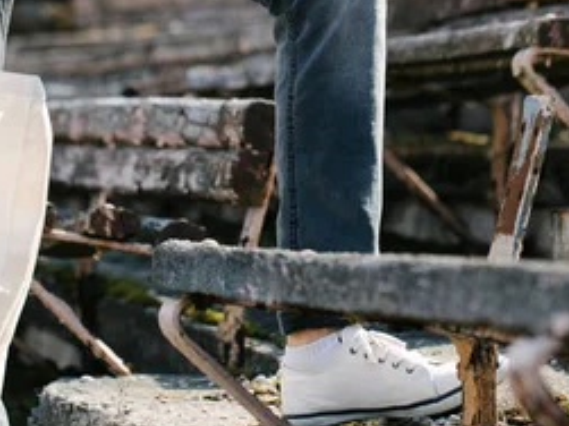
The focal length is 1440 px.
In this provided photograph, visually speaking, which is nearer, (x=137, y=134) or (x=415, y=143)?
(x=137, y=134)

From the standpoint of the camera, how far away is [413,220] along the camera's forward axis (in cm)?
434

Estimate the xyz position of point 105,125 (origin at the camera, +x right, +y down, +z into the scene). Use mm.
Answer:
(-457, -222, 3659)

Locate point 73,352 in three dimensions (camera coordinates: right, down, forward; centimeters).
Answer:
(-57, 38, 392)

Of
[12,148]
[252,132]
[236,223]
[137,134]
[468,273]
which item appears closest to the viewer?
[468,273]

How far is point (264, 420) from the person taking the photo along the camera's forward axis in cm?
195

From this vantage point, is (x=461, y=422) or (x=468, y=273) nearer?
(x=468, y=273)

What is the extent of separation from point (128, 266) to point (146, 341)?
0.72 metres

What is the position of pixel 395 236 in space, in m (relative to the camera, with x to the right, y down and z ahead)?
(0.34, 0.07, 4.43)

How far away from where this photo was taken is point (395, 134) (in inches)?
193

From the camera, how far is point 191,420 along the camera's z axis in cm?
241

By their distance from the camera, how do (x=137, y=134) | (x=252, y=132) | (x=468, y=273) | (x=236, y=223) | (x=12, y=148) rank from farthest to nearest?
(x=236, y=223) → (x=137, y=134) → (x=252, y=132) → (x=12, y=148) → (x=468, y=273)

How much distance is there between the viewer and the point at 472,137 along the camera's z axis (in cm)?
480

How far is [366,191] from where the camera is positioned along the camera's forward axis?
2148mm

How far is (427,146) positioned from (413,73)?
0.71 meters

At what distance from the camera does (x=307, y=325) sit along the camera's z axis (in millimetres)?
2178

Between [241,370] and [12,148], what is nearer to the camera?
[12,148]

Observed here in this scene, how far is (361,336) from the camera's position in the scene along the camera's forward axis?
216cm

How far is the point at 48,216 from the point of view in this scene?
10.5 ft

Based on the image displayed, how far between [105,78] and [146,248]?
3.27 meters

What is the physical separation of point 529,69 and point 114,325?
1.35 m

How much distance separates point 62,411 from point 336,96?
0.87 metres

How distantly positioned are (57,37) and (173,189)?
5083mm
